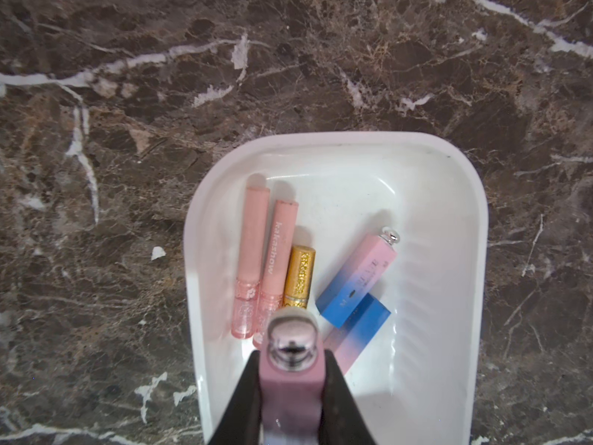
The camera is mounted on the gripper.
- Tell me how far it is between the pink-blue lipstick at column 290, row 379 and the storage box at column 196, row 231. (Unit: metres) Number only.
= 0.074
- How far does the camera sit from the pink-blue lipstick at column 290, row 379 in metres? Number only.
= 0.075
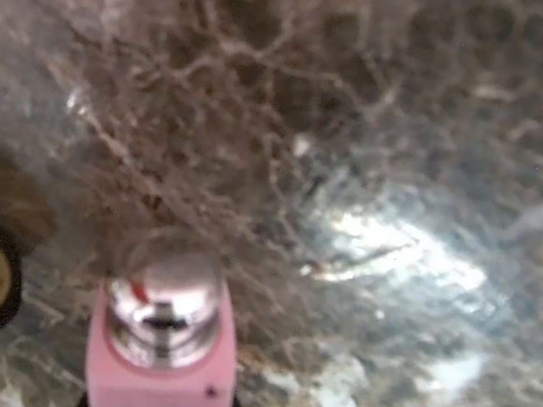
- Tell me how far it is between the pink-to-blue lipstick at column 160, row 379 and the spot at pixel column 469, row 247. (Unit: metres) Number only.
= 0.047
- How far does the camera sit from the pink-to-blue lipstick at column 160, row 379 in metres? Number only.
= 0.066
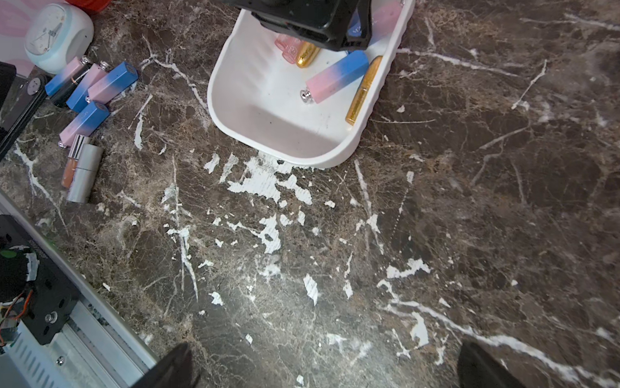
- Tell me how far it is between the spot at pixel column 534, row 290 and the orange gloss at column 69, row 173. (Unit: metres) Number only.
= 0.547
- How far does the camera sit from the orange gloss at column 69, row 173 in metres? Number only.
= 0.390
